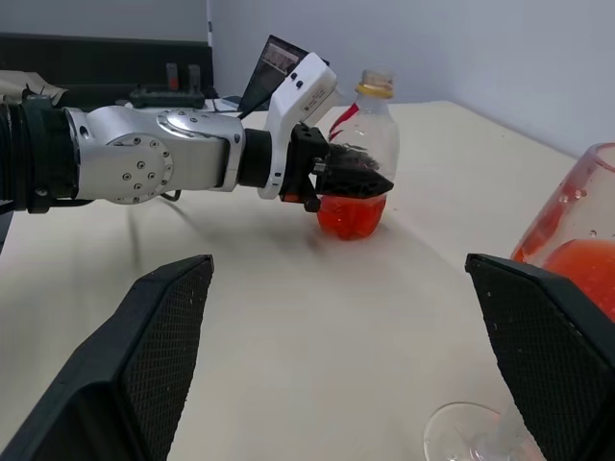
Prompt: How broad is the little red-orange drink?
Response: ~61 millimetres

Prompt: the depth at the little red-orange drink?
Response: ~353 millimetres

